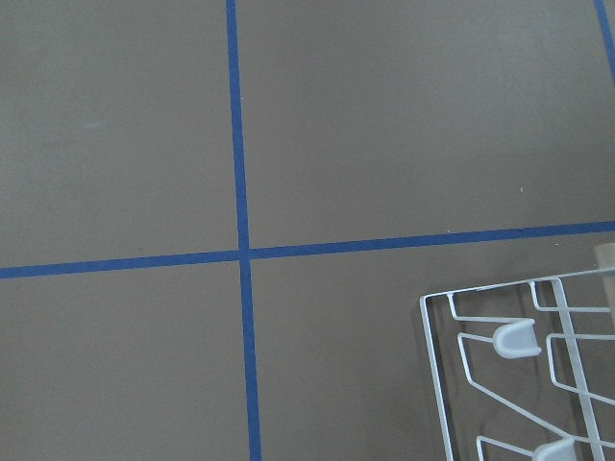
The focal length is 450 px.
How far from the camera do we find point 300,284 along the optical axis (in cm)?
42.1

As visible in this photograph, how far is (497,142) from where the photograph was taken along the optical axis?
0.453 meters

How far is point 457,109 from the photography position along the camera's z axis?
459mm

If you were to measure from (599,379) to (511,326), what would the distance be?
0.738 feet

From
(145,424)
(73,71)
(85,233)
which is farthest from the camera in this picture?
(73,71)

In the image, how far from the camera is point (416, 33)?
476 mm

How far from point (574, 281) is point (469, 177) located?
14.1cm

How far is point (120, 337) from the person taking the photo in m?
0.408

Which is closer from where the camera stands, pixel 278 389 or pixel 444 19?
pixel 278 389

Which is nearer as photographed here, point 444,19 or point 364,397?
point 364,397

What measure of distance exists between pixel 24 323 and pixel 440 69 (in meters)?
0.478

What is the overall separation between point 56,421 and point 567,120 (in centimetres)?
57.0

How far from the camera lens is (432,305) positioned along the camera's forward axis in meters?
0.418

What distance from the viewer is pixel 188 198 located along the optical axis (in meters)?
0.436

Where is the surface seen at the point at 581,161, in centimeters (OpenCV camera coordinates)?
(27.8, -7.2, 45.1)

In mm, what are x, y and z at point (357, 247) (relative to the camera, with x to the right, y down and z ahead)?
(49, 14, 429)

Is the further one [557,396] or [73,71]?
[73,71]

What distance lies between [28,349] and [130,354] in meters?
0.093

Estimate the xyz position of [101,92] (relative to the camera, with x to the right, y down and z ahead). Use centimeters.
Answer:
(-21.1, -14.3, 45.6)

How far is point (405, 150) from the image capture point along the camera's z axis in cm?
45.0

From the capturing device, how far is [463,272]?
0.426m

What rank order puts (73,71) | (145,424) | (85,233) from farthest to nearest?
(73,71) > (85,233) > (145,424)

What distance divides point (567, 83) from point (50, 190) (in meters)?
0.538
